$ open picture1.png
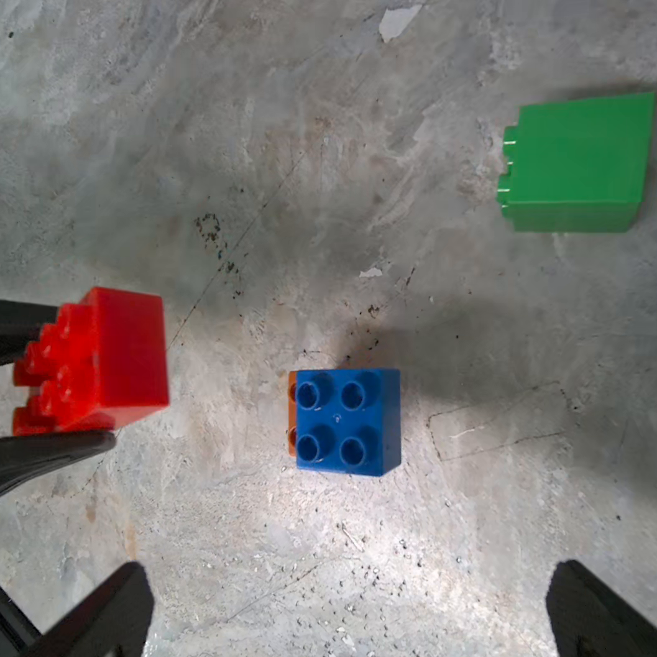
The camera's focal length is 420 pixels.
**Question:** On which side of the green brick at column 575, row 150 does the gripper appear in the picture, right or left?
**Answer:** Left

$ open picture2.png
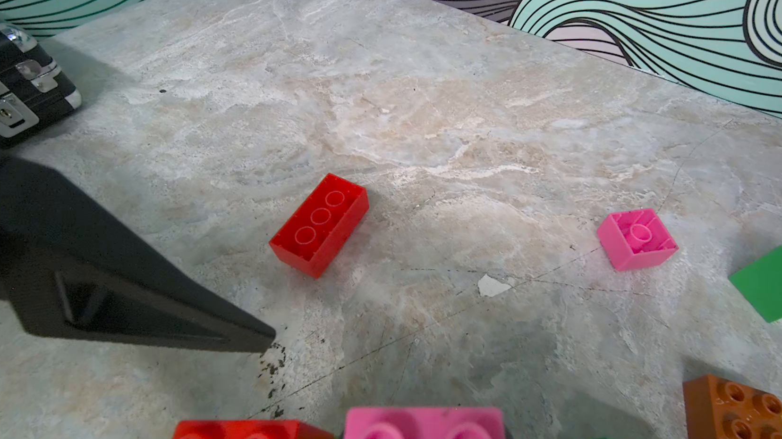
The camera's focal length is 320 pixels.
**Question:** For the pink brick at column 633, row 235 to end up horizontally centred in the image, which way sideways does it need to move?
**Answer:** Left

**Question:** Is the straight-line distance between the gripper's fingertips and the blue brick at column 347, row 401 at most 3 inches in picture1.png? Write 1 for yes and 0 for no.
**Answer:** 1

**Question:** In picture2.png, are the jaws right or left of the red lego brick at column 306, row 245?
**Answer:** Right

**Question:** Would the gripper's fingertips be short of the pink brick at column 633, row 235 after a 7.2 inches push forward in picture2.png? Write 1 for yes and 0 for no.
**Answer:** 0

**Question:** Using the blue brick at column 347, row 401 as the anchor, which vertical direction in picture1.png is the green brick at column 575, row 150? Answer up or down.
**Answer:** Up

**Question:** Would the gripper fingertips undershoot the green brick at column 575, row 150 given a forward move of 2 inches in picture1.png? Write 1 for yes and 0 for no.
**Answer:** 1

